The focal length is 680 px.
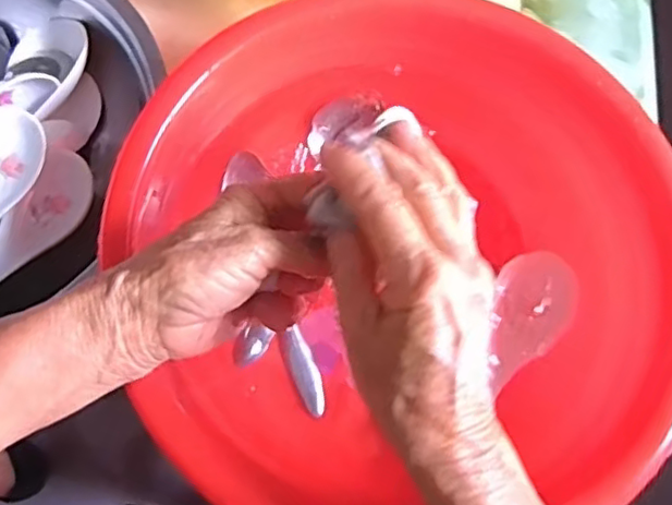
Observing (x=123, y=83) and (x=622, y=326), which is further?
(x=123, y=83)

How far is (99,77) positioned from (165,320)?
0.727 ft

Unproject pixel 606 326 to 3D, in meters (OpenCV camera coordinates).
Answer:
(0.147, 0.040, 0.399)

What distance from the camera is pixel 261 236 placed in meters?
0.300

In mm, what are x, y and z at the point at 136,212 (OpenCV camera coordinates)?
(-107, -22, 351)

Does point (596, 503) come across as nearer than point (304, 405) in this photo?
Yes

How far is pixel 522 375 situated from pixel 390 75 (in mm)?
199

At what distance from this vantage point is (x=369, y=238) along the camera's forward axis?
0.925ft

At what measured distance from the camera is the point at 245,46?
1.242 feet

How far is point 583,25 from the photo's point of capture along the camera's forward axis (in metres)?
0.512

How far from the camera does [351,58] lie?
16.44 inches

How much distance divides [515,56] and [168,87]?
203 mm

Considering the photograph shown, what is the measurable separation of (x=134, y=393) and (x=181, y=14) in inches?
11.16

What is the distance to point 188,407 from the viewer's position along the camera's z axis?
338 mm

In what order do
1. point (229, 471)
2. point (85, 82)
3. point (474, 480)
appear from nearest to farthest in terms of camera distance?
point (474, 480)
point (229, 471)
point (85, 82)

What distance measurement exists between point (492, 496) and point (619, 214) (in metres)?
0.197

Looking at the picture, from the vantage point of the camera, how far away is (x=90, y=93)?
434 mm

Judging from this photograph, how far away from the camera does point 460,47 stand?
41.3 cm

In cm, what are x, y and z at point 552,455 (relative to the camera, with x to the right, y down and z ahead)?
(10.8, 10.3, 36.9)

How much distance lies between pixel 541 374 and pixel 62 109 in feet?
1.121

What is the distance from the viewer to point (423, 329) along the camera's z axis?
0.269 m

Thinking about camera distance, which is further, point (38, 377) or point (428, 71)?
point (428, 71)

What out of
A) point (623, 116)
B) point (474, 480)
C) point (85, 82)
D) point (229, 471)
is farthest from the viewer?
point (85, 82)
